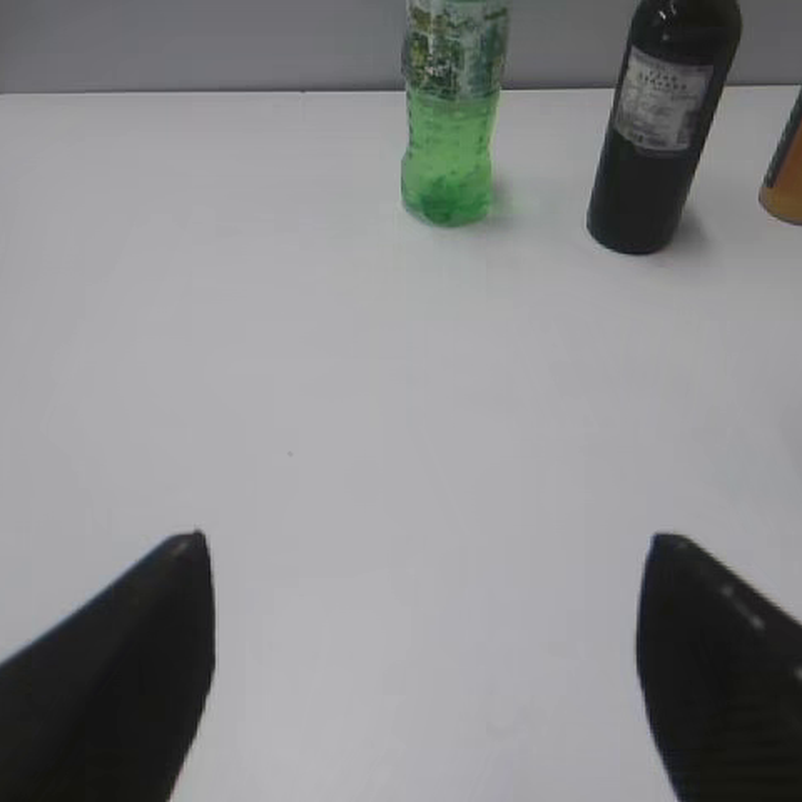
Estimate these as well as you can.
Q: distance from fingertips to the wine bottle at 662,126, in cm?
A: 39.1
